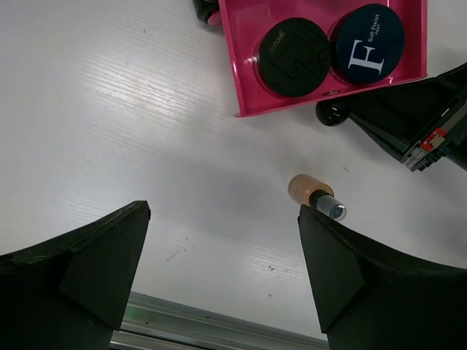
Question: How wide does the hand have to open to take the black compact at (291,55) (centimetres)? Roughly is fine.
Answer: 6 cm

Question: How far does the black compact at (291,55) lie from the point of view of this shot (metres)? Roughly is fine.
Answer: 0.24 m

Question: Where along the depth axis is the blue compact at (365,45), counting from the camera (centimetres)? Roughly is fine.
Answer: 25 cm

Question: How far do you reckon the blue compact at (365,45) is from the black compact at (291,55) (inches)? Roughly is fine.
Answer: 3 in

